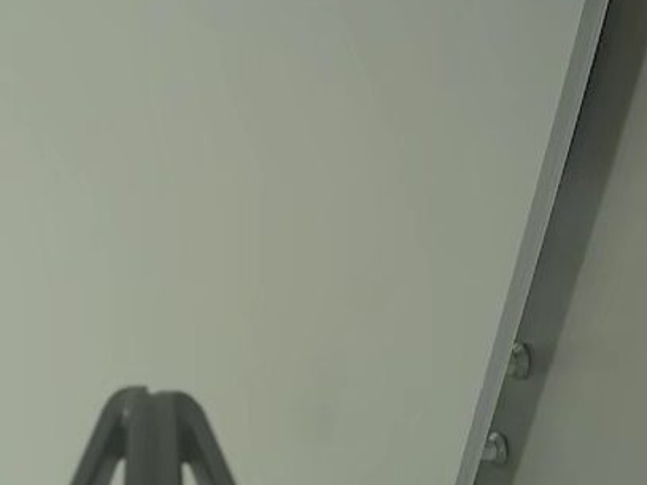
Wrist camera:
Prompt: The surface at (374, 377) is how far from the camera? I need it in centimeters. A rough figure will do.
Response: 77 cm.

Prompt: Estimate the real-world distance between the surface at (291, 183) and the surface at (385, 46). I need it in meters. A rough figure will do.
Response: 0.13 m.

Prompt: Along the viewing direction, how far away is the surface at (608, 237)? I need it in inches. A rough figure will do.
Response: 31 in.

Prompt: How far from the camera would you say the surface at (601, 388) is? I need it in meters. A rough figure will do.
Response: 0.78 m.

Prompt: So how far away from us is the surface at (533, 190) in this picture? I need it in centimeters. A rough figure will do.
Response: 75 cm.

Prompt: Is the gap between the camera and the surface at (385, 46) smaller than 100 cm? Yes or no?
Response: Yes.

